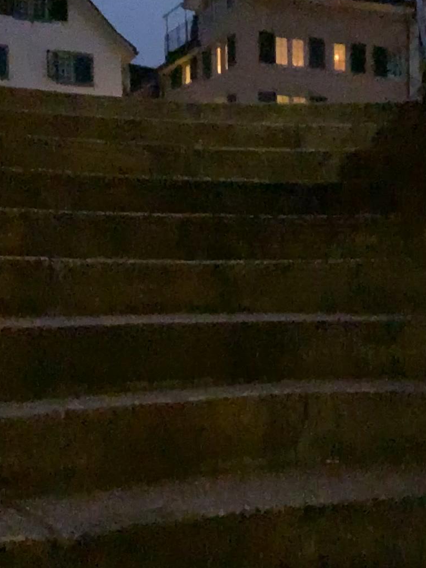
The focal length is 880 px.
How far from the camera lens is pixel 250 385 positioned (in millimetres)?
2226

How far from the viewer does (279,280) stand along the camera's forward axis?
9.08 ft

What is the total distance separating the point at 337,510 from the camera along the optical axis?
1.86m

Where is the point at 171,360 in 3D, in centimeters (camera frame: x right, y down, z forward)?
(-11, 20, 234)

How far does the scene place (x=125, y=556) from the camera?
1667 mm

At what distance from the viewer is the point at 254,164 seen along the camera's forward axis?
3561mm

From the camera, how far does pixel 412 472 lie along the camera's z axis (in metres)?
1.96

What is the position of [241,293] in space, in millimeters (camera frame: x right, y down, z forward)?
(88, 29, 2677)

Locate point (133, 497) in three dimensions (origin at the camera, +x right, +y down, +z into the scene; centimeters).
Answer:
(-16, 42, 177)

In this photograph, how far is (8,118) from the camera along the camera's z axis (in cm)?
361

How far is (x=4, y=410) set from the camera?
1.97 metres

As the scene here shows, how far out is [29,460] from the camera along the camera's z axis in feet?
6.23
